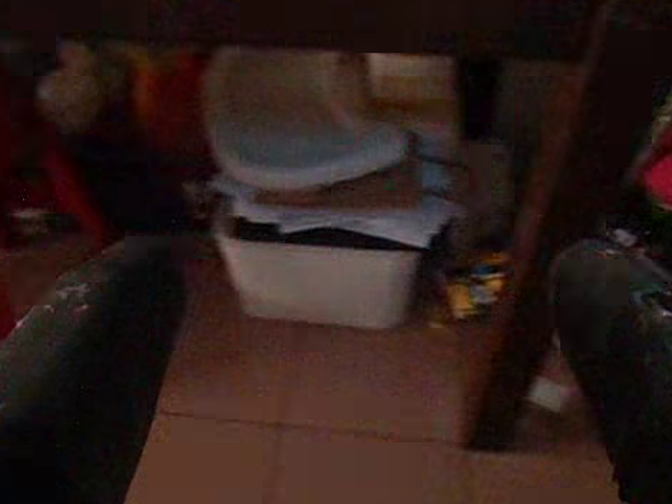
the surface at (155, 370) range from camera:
0.085 m.
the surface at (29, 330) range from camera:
0.069 m.
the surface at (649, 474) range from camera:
0.074 m.
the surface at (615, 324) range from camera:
0.080 m.
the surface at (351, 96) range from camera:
0.927 m.
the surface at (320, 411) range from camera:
0.871 m.
